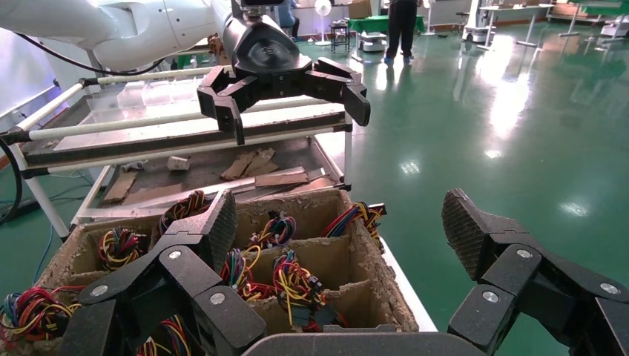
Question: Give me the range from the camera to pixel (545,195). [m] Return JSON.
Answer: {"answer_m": 1.96}

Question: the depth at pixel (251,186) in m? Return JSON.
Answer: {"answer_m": 1.35}

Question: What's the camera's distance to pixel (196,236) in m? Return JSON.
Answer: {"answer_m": 0.11}

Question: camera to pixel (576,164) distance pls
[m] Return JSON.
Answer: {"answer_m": 2.24}

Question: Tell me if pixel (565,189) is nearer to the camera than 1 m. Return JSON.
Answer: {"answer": false}

